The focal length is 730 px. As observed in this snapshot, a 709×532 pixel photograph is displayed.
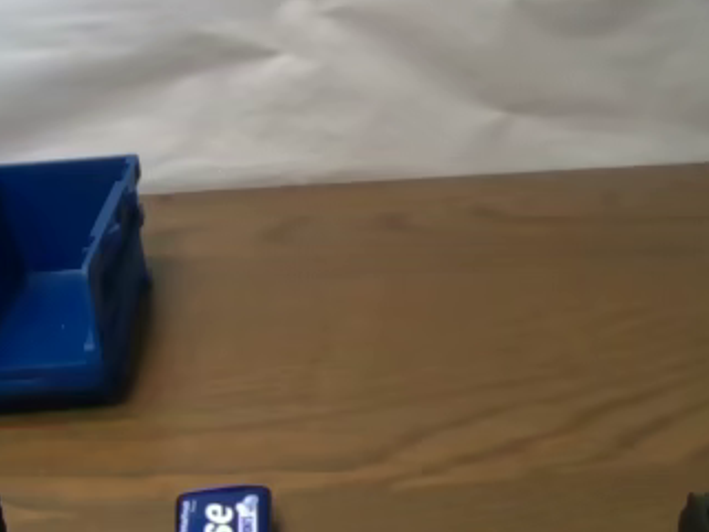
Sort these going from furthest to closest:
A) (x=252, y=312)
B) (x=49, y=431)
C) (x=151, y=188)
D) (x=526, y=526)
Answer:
1. (x=151, y=188)
2. (x=252, y=312)
3. (x=49, y=431)
4. (x=526, y=526)

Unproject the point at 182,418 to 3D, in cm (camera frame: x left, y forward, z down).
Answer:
(8.8, 36.7, 7.8)

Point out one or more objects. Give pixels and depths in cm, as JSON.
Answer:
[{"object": "white sheet", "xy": [374, 20], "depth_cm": 55.6}]

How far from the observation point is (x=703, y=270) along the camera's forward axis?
486 mm

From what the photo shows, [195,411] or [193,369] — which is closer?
[195,411]

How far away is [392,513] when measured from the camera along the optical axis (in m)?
0.31

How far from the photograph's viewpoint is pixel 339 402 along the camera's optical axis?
374 millimetres

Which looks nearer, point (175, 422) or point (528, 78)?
point (175, 422)

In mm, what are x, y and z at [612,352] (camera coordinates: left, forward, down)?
(-145, 408, 49)

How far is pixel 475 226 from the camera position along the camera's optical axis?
0.55 meters

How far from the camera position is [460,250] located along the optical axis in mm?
516

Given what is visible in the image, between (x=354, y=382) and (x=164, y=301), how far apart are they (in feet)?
0.49

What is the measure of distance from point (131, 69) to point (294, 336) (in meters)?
0.27

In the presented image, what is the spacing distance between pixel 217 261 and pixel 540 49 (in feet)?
1.00

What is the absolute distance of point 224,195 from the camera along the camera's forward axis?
0.61 metres

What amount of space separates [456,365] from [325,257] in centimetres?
14.7

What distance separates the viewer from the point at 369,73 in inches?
22.71

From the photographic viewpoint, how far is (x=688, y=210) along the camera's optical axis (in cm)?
56.8
